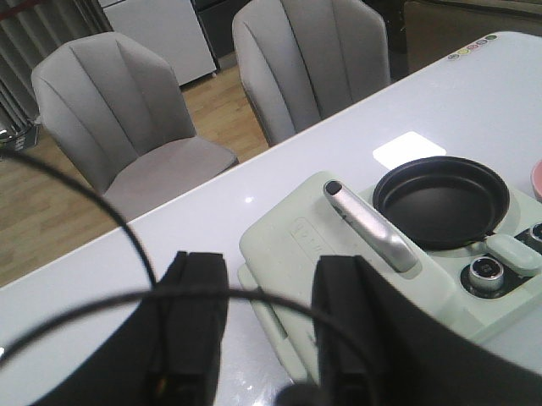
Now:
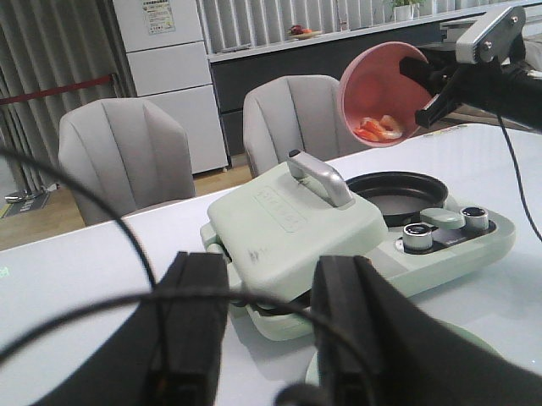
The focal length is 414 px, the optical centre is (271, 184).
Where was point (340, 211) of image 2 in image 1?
[404, 279]
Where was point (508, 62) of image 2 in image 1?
out of view
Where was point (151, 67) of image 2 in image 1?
out of view
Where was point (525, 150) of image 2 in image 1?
out of view
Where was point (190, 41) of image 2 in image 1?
out of view
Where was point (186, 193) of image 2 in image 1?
[186, 131]
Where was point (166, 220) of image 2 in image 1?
[185, 219]
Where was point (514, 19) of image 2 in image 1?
out of view
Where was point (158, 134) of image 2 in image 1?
[142, 74]
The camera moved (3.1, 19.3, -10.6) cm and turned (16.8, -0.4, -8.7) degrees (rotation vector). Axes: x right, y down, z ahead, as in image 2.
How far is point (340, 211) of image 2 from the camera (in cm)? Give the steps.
Same point in image 1: (404, 279)
Lens distortion: small
Without the rotation = (404, 279) rotated by (-16.8, 0.4, 8.7) degrees = (397, 444)
Shift in y = 444 − 211 = 233 px
Pixels from centre = 444 − 184 = 260 px
Depth = (focal length × move down − pixels from centre × move ahead) / shift = (414 × 19.3 − 260 × (-10.6)) / 233 = (7990.2 − (-2756)) / 233 = 10746.2 / 233 = 46.1 cm
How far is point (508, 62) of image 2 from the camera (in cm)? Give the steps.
Same point in image 1: out of view, so can't triangulate
Depth by eye ≈ 44.3 cm
